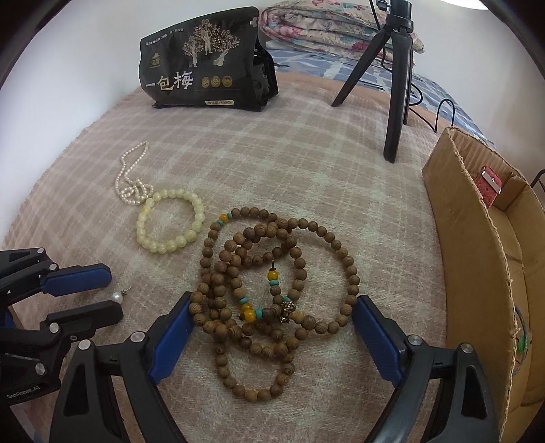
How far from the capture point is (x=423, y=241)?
0.13m

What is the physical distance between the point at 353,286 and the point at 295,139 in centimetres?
15.2

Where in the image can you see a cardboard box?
(477, 272)

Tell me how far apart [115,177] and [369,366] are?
27.9cm

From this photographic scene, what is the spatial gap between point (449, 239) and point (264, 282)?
0.13m

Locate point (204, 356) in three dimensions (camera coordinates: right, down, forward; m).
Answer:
(-0.037, 0.064, 0.094)

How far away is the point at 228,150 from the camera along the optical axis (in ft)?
0.61

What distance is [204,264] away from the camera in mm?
118

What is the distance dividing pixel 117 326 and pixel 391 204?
0.22m

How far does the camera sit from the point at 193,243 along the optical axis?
0.431ft

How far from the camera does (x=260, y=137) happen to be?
197 mm

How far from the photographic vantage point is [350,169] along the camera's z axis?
170mm

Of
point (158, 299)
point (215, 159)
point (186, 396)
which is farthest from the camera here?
point (215, 159)

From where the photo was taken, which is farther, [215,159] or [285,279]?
[215,159]

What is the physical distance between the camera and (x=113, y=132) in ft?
0.80

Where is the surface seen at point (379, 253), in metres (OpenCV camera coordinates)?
(0.069, 0.011, 0.125)

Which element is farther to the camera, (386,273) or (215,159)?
(215,159)

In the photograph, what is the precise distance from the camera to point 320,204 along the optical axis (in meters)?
0.15
